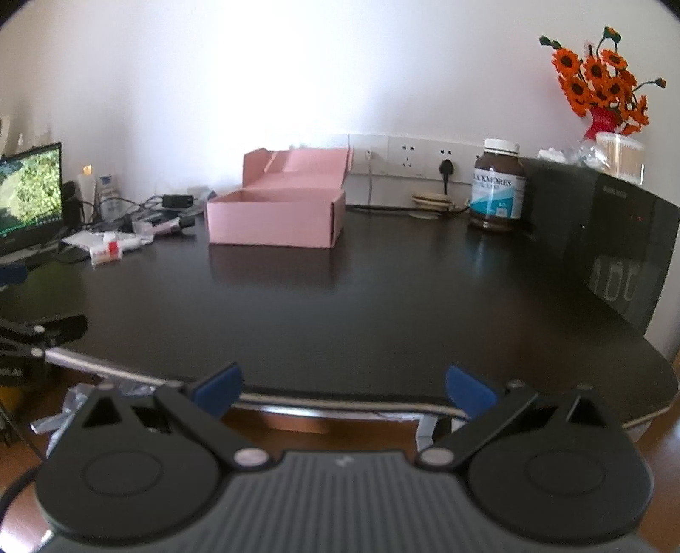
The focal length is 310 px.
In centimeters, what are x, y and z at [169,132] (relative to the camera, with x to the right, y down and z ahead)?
(-43.5, -39.5, 63.4)

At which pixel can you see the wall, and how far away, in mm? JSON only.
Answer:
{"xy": [255, 85], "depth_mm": 589}

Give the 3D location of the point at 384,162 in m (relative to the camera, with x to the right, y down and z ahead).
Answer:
(0.093, -0.278, 0.645)

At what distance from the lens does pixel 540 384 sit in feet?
0.55

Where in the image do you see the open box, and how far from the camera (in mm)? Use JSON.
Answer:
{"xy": [276, 213], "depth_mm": 376}

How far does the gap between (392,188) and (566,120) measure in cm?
50.8

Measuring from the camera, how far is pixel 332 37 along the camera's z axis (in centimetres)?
53.5

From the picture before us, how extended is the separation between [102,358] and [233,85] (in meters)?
0.67

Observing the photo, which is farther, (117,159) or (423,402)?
(117,159)

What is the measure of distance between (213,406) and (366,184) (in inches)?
25.31

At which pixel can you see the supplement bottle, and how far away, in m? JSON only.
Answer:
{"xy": [497, 192], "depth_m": 0.473}

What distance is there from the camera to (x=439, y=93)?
576 millimetres

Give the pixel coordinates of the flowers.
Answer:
[604, 81]

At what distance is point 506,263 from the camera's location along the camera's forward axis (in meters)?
0.37

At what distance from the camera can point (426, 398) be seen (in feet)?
0.54

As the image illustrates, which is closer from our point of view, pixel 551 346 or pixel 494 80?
pixel 551 346

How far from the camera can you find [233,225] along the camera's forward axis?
0.39m

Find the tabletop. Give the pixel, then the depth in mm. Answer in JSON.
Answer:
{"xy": [383, 298], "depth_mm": 274}

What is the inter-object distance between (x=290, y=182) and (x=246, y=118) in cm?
30.0

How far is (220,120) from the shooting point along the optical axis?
62.3 cm

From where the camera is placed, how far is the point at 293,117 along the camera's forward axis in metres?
0.62

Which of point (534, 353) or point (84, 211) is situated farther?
point (84, 211)
